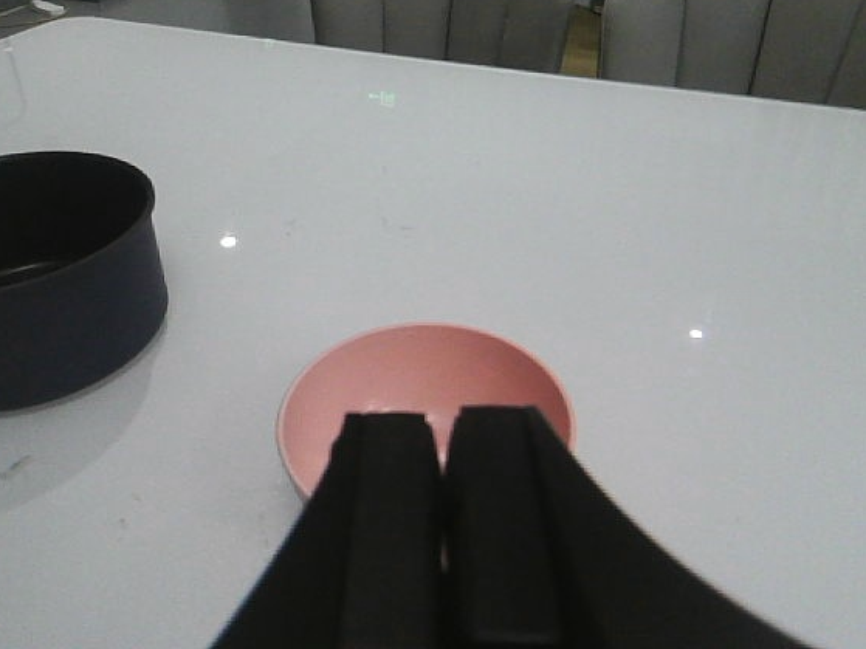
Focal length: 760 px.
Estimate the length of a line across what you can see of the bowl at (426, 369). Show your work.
Physical size ≈ 13.3 cm
Edges: (277, 424), (551, 373)
Size in pixels = √((551 − 277)² + (424 − 373)²) = 279 px
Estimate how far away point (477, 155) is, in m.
0.715
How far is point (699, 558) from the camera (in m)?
0.352
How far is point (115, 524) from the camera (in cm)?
36.8
